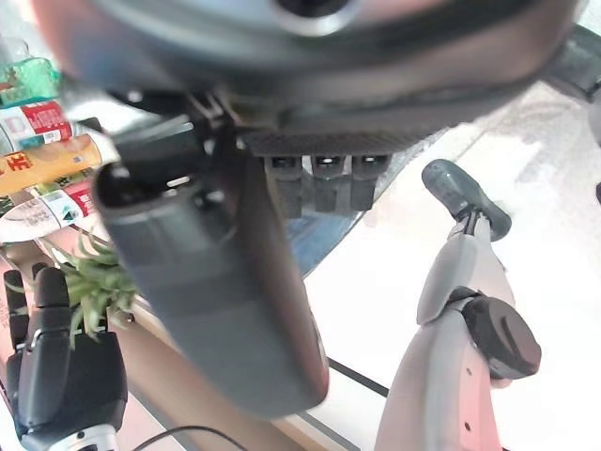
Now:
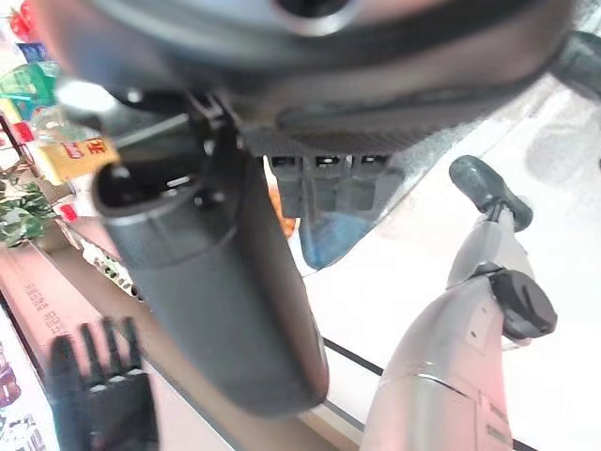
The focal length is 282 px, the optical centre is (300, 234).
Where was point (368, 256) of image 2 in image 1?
[342, 265]
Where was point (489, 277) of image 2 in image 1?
[465, 307]
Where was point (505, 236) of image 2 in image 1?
[481, 251]
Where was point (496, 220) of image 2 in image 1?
[471, 232]
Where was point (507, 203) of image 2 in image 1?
[483, 211]
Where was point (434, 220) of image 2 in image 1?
[408, 228]
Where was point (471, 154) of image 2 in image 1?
[445, 158]
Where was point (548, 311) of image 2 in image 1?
[531, 347]
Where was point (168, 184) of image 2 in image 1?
on the gripper
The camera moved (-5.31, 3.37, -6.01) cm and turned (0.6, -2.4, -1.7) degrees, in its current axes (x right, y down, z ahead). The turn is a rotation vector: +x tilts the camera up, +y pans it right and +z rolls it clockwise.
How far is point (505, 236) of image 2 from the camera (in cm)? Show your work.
In image 1: (481, 251)
Lens distortion: small
With the camera's turn undone = (481, 251) rotated by (-0.6, 2.4, 1.7) degrees = (498, 260)
Shift in y = 260 − 236 = 24 px
Pixels from centre = 260 − 234 = 26 px
Depth = (focal length × move down − pixels from centre × move ahead) / shift = (282 × 3.37 − 26 × (-6.01)) / 24 = (950.34 − (-156.26)) / 24 = 1106.6 / 24 = 46.1 cm
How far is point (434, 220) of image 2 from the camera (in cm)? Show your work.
In image 1: (408, 228)
Lens distortion: small
With the camera's turn undone = (408, 228) rotated by (-0.6, 2.4, 1.7) degrees = (422, 234)
Shift in y = 234 − 220 = 14 px
Pixels from centre = 234 − 234 = 0 px
Depth = (focal length × move down − pixels from centre × move ahead) / shift = (282 × 3.37 − 0 × (-6.01)) / 14 = (950.34 − 0) / 14 = 950.34 / 14 = 67.9 cm
